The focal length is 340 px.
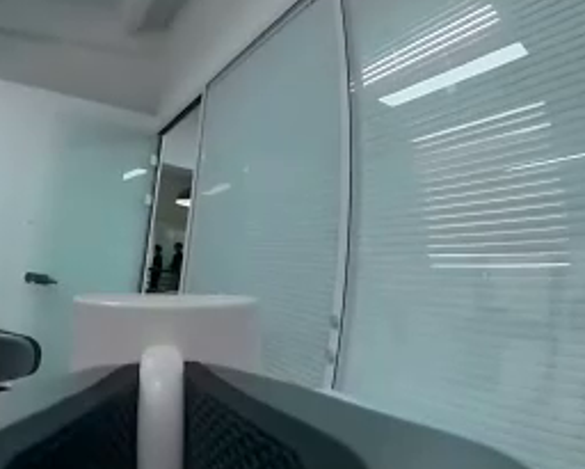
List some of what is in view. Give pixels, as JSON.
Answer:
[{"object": "white handle", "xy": [158, 438]}]

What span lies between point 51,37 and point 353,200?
3.134m

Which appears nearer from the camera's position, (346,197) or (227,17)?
(346,197)

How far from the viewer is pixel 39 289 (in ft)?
7.412

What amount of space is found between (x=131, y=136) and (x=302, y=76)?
81.11 inches

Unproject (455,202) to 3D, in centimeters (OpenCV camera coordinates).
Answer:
(41.5, -7.3, 89.2)

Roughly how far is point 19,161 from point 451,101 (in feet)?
9.611

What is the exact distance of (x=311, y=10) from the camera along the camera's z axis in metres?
1.376

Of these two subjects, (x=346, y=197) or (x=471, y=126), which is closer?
(x=471, y=126)

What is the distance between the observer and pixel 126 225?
8.970 ft

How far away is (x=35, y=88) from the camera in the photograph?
88.39 inches

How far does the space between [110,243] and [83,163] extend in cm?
75.3

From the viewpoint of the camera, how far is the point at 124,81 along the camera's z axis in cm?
277.2

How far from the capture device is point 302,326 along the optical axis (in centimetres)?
122.9

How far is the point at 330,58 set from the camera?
1273 millimetres

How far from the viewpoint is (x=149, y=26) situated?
2961 mm

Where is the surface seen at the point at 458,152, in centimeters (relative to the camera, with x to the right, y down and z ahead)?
(43.4, -20.0, 89.6)

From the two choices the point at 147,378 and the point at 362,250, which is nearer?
the point at 147,378
